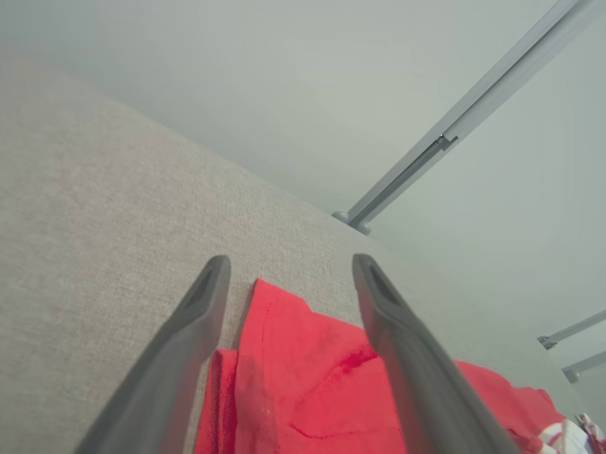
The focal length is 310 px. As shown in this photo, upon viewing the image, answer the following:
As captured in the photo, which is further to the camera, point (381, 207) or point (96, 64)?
point (381, 207)

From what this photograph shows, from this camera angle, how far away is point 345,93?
558mm

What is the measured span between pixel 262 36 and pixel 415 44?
0.825ft

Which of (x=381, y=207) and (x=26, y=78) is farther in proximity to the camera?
(x=381, y=207)

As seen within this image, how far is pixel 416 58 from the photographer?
533 mm

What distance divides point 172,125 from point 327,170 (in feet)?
1.019

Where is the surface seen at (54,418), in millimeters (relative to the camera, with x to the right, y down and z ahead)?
(-96, 74, 110)

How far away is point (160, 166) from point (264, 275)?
12.1 centimetres

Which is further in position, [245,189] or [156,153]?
[245,189]

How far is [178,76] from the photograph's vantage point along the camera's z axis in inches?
20.07

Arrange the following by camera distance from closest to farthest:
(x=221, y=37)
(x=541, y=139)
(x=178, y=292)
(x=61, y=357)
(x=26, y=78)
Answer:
(x=61, y=357) → (x=178, y=292) → (x=26, y=78) → (x=221, y=37) → (x=541, y=139)

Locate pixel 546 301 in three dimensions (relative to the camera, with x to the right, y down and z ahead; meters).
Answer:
(0.835, 0.256, 1.032)

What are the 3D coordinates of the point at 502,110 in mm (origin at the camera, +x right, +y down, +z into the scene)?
(394, -231, 612)

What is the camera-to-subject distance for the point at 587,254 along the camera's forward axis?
0.882m

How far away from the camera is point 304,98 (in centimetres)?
55.4

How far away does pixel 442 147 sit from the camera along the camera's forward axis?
648 millimetres

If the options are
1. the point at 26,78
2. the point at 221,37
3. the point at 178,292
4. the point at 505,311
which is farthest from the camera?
the point at 505,311

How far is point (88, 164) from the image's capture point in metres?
0.202

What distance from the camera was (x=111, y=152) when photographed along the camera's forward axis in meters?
0.221

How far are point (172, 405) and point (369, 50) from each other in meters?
0.579

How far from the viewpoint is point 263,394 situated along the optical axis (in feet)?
0.492

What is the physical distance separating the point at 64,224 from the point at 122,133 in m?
0.112

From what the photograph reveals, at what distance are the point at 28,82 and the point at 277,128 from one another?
0.404 metres
